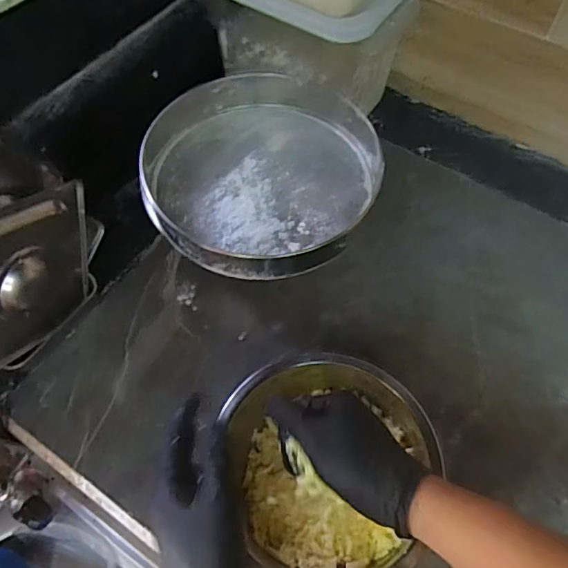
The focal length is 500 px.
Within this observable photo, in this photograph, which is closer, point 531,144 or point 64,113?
point 64,113

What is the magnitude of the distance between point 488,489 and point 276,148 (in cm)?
43.2

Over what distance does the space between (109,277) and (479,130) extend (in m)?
0.588

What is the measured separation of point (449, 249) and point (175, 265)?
0.358 metres

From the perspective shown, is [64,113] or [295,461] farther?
[64,113]

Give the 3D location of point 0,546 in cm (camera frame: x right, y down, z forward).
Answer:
(-32.2, 29.8, 57.3)

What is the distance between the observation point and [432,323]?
62.5 cm

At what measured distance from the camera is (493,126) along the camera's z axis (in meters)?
0.767

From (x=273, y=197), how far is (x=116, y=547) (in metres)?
0.429

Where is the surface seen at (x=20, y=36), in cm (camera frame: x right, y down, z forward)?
(-27.0, -25.3, 51.6)

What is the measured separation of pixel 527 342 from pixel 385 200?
0.838ft

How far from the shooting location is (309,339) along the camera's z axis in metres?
0.605

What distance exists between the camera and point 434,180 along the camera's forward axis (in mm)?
715

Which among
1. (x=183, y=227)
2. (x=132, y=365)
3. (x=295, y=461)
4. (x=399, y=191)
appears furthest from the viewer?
(x=399, y=191)

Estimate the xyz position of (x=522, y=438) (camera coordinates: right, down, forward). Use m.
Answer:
(0.257, 0.166, 0.543)

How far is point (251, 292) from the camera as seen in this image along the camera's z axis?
629mm

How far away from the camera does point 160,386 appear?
0.571 metres

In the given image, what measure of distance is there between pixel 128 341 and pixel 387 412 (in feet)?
1.003

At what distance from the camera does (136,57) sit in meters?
0.623

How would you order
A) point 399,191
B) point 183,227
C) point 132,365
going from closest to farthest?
point 183,227 < point 132,365 < point 399,191

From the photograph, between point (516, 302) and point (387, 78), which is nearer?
point (516, 302)

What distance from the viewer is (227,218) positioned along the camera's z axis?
1.760 ft

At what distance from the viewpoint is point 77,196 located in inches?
20.66
